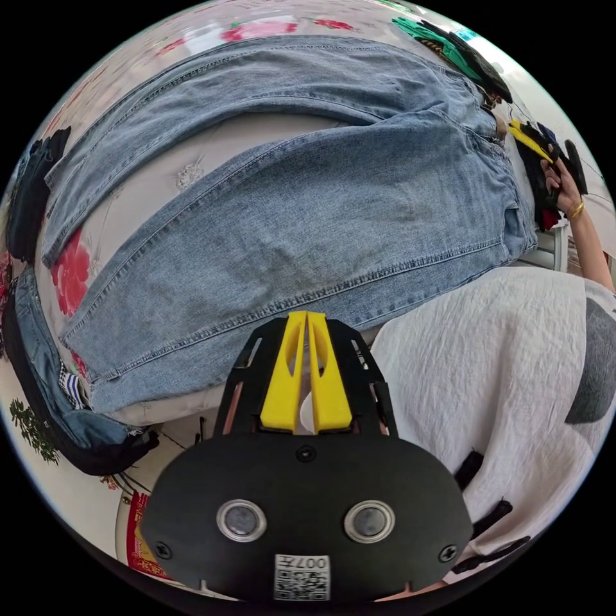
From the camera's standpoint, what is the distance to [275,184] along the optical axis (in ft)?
0.557

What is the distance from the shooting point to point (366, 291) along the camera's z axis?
22.9cm

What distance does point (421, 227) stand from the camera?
0.207 m

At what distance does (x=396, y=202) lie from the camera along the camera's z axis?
7.58 inches

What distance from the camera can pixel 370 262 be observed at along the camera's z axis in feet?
0.700

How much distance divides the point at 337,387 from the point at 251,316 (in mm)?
170

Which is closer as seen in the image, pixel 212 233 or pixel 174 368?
pixel 212 233

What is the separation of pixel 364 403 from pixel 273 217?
19.3 cm

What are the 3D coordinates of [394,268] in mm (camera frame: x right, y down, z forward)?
(113, -58, 220)

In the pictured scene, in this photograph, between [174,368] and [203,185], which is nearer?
[203,185]

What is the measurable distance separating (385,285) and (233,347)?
0.731ft

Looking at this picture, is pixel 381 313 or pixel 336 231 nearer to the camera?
pixel 336 231

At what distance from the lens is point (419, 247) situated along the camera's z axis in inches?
8.46

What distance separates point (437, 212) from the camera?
0.200 metres

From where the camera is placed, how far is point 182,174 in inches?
5.98

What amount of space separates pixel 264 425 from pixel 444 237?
12.27 inches

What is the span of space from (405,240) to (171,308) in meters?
0.325

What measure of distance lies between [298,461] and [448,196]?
340 millimetres

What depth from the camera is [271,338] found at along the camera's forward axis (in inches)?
3.76

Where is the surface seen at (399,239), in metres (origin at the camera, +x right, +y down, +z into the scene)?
(0.118, -0.096, 0.209)

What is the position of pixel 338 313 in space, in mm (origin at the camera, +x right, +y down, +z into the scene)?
(38, 1, 234)
